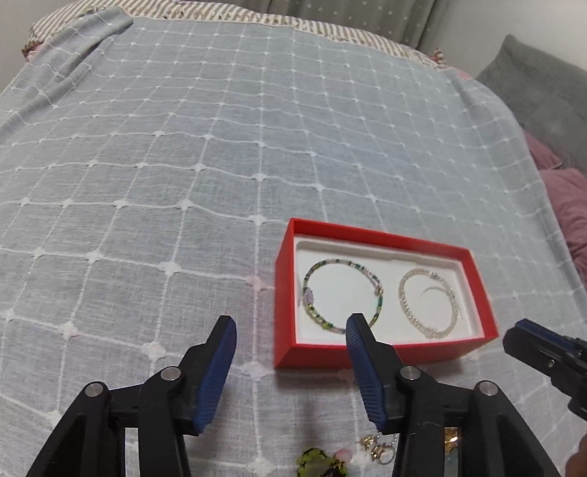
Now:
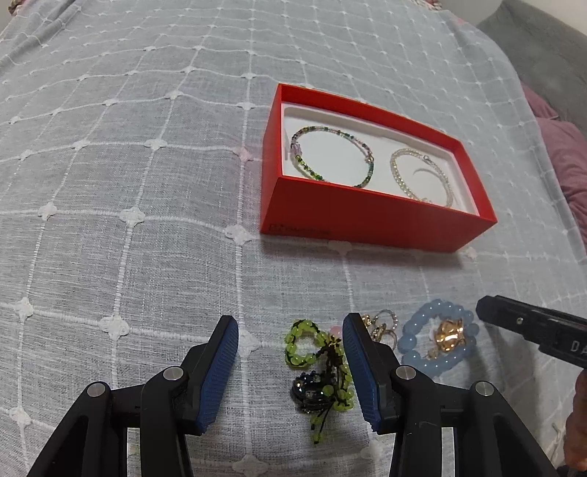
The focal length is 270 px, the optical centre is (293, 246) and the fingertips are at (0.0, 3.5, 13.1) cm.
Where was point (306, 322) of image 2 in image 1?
[315, 450]
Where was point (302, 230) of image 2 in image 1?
[313, 366]
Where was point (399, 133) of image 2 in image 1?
[409, 253]
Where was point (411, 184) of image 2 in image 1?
[418, 311]
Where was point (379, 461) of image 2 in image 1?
out of view
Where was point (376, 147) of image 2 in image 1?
[386, 275]
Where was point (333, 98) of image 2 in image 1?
[344, 228]
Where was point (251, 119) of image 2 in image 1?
[262, 237]
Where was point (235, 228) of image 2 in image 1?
[251, 364]
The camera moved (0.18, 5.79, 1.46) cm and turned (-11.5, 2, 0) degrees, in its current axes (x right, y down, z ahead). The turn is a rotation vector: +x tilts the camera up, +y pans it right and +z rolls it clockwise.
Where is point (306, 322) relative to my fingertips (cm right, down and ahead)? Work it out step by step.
Same point in image 1: (315, 450)
Lens distortion: too large to triangulate
Depth by eye: about 14.5 cm
Right of the camera = (x - centre x) * depth / focal length = (306 - 293) * 14.5 / 270 = 0.7 cm
Down from the camera = (y - centre y) * depth / focal length = (322 - 246) * 14.5 / 270 = 4.1 cm
Offset = (right, down, depth) - fingertips = (0.7, 4.1, 14.5) - (0.0, 3.5, 13.1) = (0.7, 0.6, 1.4) cm
Would closing now pinch that exact spot? maybe
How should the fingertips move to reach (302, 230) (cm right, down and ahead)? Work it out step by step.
Same point in image 1: (313, 366)
Lens distortion: too large to triangulate
Depth by eye: about 17.3 cm
Right of the camera = (x - centre x) * depth / focal length = (302 - 293) * 17.3 / 270 = 0.6 cm
Down from the camera = (y - centre y) * depth / focal length = (230 - 246) * 17.3 / 270 = -1.0 cm
Offset = (right, down, depth) - fingertips = (0.6, -1.0, 17.3) - (0.0, 3.5, 13.1) = (0.6, -4.5, 4.2) cm
Would closing now pinch that exact spot? no
